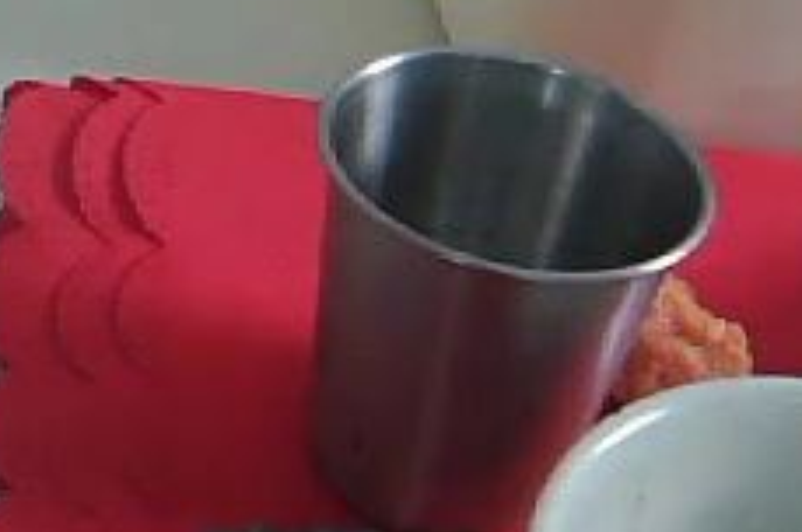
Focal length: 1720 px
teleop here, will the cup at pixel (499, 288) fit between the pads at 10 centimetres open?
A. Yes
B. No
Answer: A.
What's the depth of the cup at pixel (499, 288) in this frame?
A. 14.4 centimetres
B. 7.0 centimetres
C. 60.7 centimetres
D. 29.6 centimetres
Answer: D.
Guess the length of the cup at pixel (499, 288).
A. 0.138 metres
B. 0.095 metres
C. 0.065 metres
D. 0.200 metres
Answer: B.
